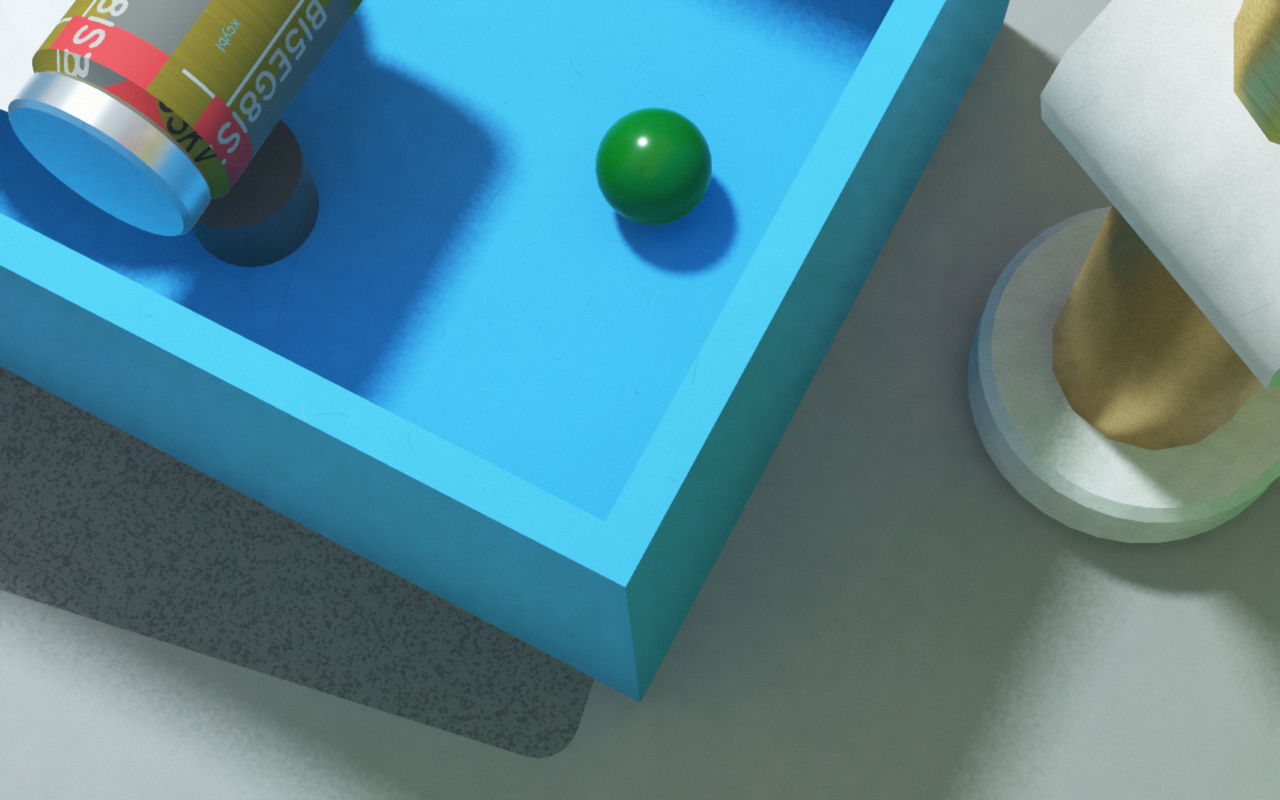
the point at column 94, row 80 observed depth:
61.3 cm
nearer the camera, the point at column 557, row 467 or the jar @ column 167, row 97:
the jar @ column 167, row 97
further back: the point at column 191, row 33 or the point at column 1181, row 166:
the point at column 191, row 33
distance from camera to the ball @ column 653, row 166:
70.0 cm
camera depth of the point at column 181, row 229:
64.4 cm
